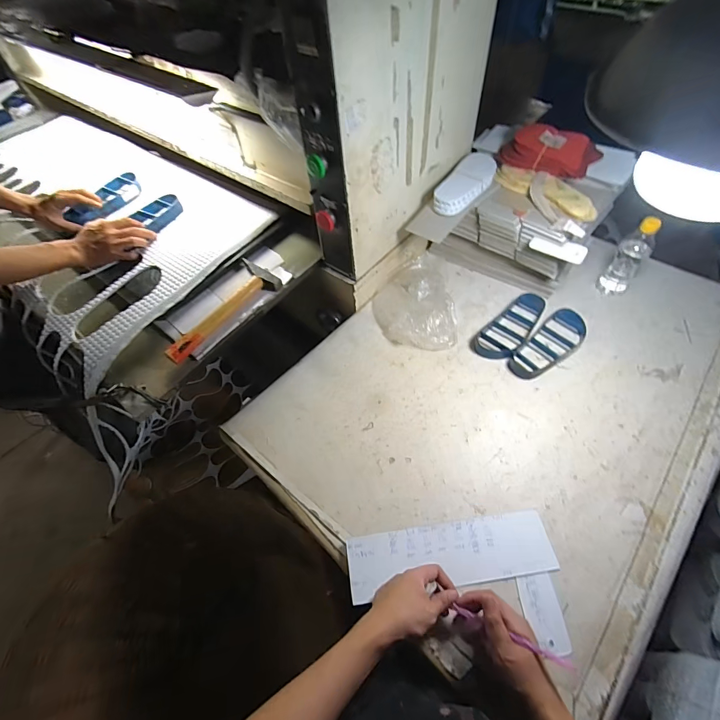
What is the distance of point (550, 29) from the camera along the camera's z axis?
79.47 inches

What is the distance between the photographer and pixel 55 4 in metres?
1.016

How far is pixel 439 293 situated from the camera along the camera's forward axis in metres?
0.897

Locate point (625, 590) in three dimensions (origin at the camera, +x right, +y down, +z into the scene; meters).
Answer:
(0.391, 0.339, 0.539)

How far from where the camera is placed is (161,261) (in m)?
0.829

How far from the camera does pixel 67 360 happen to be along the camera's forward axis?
2.444 ft

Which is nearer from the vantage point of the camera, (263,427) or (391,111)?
(391,111)

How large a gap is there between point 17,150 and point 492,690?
1.846 meters

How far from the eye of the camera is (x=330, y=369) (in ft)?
2.610

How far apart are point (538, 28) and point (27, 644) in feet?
10.595

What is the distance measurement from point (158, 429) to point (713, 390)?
167.9 cm

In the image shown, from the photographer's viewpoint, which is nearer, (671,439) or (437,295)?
(671,439)

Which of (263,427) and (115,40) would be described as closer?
(263,427)

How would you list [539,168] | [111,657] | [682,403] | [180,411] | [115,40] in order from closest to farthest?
[682,403]
[539,168]
[111,657]
[115,40]
[180,411]

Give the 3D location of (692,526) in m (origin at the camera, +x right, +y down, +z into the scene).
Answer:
(0.531, 0.266, 0.584)

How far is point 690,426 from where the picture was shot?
0.676 m

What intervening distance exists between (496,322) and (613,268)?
302 mm

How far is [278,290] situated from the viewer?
2.549 ft

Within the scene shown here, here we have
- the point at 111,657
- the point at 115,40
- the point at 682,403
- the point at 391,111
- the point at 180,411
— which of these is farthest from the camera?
the point at 180,411

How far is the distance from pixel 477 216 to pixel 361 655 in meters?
0.824

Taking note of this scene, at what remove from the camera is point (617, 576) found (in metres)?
0.550

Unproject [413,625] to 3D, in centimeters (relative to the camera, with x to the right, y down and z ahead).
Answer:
(6.6, 32.8, 45.1)

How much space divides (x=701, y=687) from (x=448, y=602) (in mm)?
547
